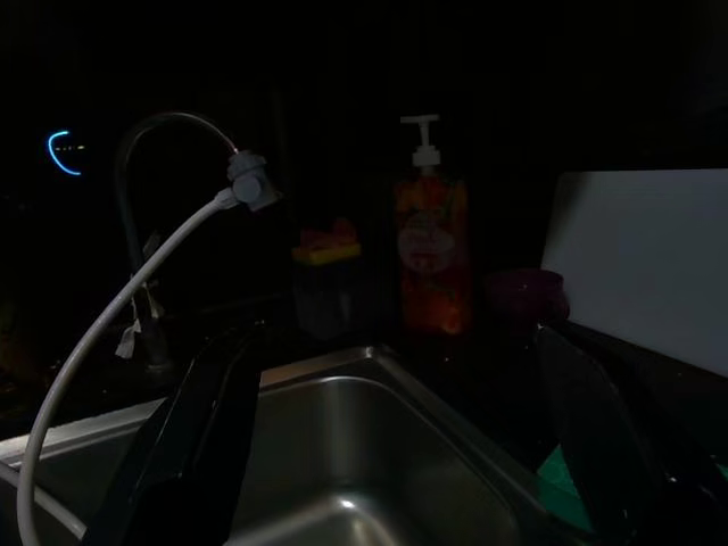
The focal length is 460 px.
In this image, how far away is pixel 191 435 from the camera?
68 mm

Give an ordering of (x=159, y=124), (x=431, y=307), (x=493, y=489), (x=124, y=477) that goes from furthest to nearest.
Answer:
(x=431, y=307) > (x=159, y=124) > (x=493, y=489) > (x=124, y=477)

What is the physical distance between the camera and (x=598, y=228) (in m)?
0.553

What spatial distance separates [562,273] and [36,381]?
0.646 meters

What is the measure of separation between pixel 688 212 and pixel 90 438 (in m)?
0.668

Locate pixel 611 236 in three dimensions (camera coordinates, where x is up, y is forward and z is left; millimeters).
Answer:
(38, 539, -296)

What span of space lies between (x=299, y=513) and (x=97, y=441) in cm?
25.0

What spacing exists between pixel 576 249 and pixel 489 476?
327mm

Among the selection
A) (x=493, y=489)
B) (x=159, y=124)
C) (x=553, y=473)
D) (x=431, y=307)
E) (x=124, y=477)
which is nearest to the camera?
(x=124, y=477)

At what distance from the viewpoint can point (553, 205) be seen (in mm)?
615

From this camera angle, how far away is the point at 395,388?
0.529m

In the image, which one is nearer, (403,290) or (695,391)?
(695,391)

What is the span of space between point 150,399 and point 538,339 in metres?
0.515

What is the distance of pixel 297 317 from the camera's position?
652mm

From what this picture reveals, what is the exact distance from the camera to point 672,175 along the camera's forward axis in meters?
0.486

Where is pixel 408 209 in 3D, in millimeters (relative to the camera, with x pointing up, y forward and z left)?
(71, 560, -57)

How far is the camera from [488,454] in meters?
0.387

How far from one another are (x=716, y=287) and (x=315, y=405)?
44.2 cm

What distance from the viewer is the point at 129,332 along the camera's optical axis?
528 millimetres

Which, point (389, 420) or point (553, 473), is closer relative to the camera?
point (553, 473)

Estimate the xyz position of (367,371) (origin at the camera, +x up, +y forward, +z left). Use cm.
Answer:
(-12.9, 56.9, -0.7)

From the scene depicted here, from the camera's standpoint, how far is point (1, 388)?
485 millimetres

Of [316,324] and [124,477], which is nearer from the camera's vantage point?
[124,477]
